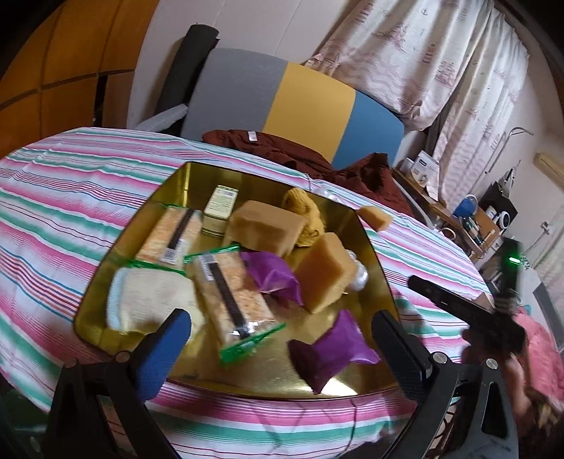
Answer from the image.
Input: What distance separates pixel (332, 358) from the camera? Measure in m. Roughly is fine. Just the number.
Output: 0.15
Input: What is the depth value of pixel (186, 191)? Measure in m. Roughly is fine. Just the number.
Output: 0.31
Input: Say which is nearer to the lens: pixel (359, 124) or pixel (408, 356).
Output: pixel (408, 356)
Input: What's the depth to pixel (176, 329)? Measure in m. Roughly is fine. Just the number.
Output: 0.09
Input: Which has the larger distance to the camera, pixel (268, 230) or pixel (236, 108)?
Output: pixel (236, 108)
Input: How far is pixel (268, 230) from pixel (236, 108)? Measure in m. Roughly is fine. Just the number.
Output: 0.87
